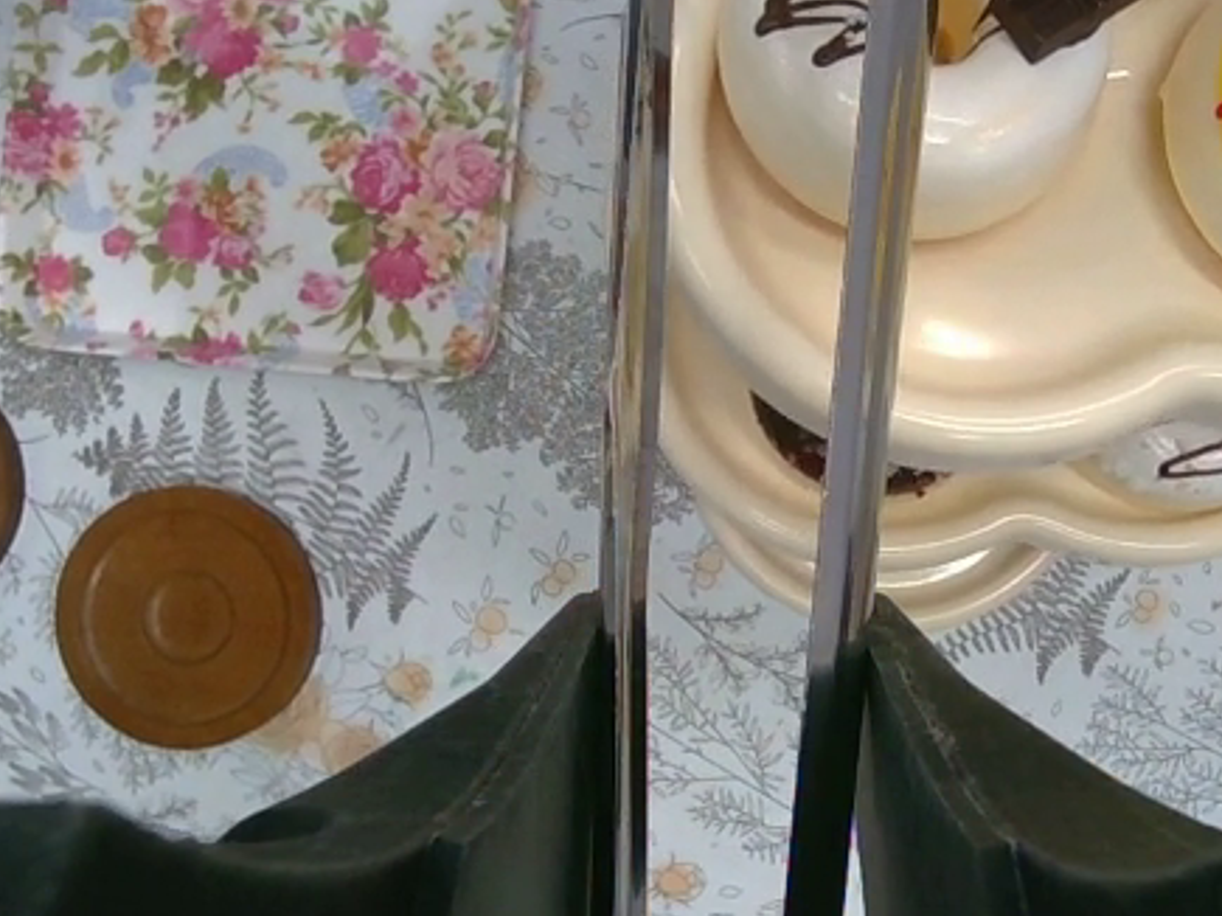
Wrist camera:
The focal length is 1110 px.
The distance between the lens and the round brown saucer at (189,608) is 457 millimetres.
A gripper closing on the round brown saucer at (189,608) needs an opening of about 110 millimetres.
